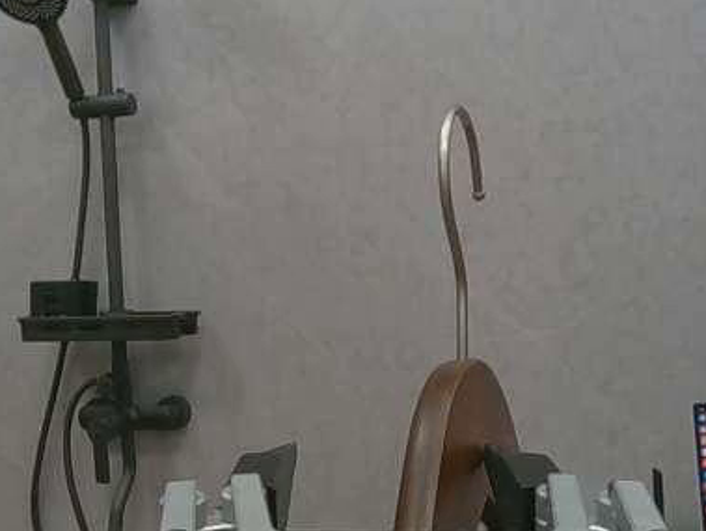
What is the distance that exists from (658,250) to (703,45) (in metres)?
0.314

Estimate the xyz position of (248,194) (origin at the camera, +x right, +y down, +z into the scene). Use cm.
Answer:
(-17.7, -11.9, 125.3)

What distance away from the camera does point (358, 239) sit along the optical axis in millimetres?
1220

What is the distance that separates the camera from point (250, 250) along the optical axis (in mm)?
1256

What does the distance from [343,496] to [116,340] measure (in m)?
0.462

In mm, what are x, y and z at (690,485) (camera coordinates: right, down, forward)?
(525, 342, 1112)

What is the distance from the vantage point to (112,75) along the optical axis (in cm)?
129.6

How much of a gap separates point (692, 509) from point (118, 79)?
3.917 feet

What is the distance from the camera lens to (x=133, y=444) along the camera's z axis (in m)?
1.258

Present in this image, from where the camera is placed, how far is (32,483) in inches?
52.57

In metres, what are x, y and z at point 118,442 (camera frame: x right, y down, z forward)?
(-0.422, 0.319, 1.301)

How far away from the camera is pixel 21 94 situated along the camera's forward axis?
4.356ft

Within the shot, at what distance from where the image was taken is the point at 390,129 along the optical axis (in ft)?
3.953

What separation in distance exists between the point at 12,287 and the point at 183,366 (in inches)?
14.18

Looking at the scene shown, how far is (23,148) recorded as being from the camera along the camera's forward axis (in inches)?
52.38

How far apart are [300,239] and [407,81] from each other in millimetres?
312

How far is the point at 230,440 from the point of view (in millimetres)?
1272

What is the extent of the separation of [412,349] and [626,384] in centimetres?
34.4
